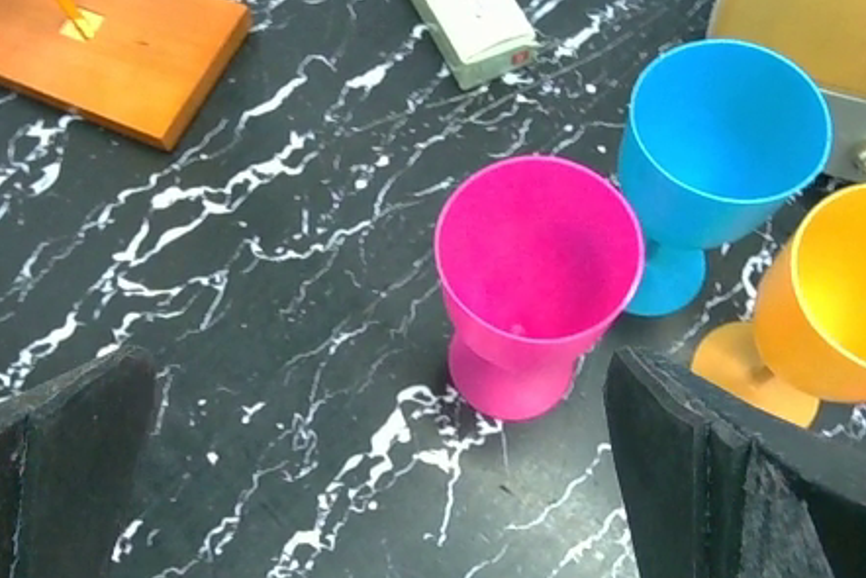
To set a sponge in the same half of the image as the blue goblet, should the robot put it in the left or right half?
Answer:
right
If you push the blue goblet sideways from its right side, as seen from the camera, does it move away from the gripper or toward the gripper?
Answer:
toward the gripper
